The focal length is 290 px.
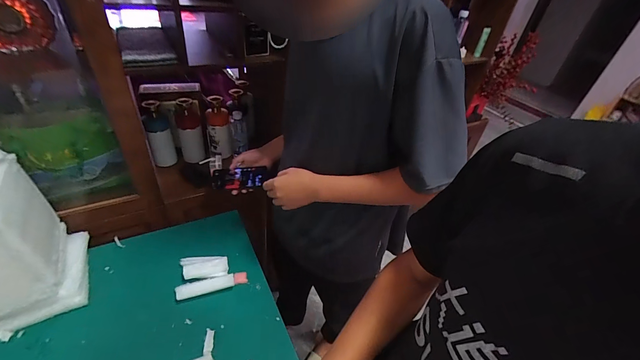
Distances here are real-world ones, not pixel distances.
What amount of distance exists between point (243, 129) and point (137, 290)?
54.9cm

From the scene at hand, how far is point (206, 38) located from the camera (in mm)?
909

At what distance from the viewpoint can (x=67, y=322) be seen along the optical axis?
2.023 ft

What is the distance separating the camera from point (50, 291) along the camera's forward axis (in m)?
0.595

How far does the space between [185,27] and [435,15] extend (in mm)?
811

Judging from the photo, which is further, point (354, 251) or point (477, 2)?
point (477, 2)

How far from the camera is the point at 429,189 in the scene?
1.636 feet

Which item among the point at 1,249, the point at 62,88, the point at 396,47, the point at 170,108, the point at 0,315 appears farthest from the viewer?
the point at 170,108

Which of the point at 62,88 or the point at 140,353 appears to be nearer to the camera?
the point at 140,353

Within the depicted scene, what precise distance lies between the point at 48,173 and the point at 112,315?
0.374 metres

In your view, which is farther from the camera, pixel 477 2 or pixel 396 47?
pixel 477 2

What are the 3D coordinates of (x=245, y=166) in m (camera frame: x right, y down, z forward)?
(-0.216, -0.039, 0.834)

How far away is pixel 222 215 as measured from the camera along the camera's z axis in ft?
2.977

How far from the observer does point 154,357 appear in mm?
603

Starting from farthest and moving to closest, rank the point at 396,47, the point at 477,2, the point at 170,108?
1. the point at 477,2
2. the point at 170,108
3. the point at 396,47

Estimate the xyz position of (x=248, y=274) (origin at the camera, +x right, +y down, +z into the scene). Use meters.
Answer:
(-0.185, 0.245, 0.752)

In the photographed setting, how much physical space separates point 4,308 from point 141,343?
256mm

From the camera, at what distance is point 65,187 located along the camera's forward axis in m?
0.733

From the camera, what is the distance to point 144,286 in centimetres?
69.5

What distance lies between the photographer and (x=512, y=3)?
111.7 cm

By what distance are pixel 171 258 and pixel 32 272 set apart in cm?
26.1

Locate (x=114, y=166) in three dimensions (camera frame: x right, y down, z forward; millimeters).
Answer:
(-574, -36, 810)

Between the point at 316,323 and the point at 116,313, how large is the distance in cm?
94.0
